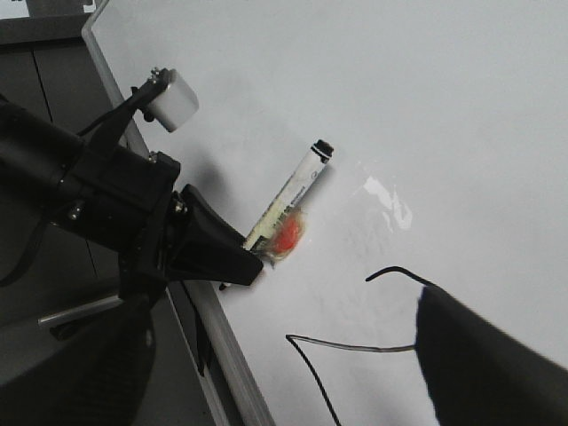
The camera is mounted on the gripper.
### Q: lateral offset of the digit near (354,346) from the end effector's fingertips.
4.2 cm right

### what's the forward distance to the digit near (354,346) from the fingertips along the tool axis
12.2 cm

